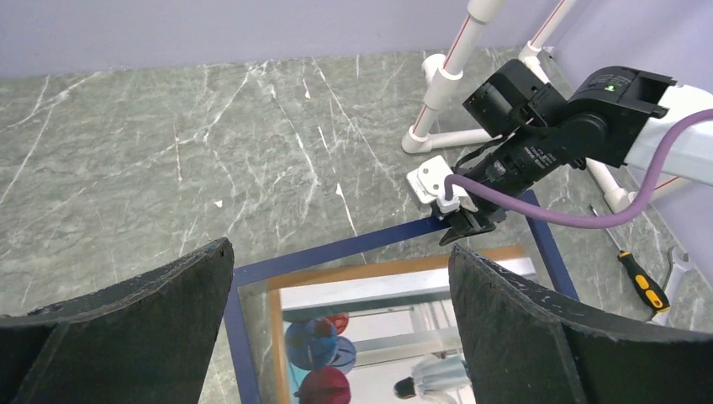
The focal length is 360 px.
Query: Tell me how far into the scene the screwdriver at (642,287) sits, measured from the camera. Report lengths in metres. Just the number.
Result: 0.586
Query: Compute the depth of the spot at (592,63) in camera coordinates. Report lengths in metres. Just the number.
Result: 0.810
Query: what is distance of the spot at (47,273) to the camera
Report lengths in metres. Just the number.
Result: 0.430
Query: Can you tell how far the spot at (39,111) is from the camera in metres? Just the number.
Result: 0.519
Query: Which of these is closer to the viewer: the spot at (464,41) or the spot at (511,329)?
Result: spot at (511,329)
Query: As seen in the photo, which lies farther from the camera: the spot at (535,142) or the spot at (669,89)?
Result: spot at (535,142)
